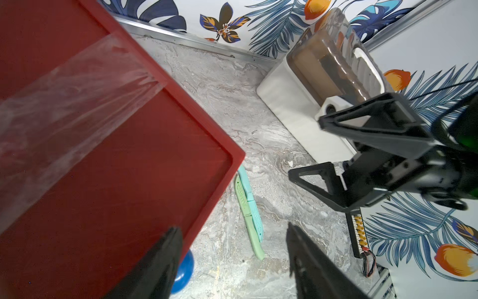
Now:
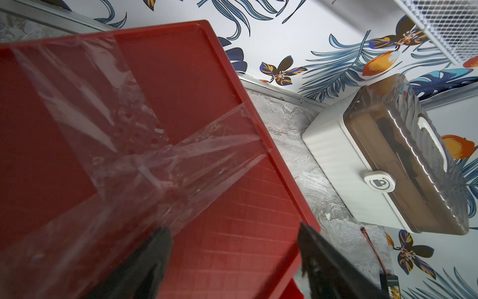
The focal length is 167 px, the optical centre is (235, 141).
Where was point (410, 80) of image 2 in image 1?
[350, 20]
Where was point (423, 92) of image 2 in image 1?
[366, 33]
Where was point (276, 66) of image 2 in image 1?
[217, 19]
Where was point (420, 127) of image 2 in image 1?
[356, 56]
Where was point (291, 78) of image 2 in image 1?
[237, 32]
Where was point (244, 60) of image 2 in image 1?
[179, 14]
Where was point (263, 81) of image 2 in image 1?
[209, 39]
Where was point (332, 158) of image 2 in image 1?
[286, 106]
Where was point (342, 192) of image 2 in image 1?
[301, 139]
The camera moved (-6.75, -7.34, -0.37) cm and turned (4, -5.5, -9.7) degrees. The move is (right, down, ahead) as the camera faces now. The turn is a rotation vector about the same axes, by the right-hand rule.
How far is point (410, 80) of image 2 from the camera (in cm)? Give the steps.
Same point in image 1: (350, 20)
Lens distortion: small, but non-square pixels can throw off triangulation
Estimated depth ~ 49.4 cm
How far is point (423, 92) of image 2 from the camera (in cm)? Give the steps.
Same point in image 1: (366, 33)
Lens distortion: small, but non-square pixels can throw off triangulation
Estimated depth ~ 55.2 cm
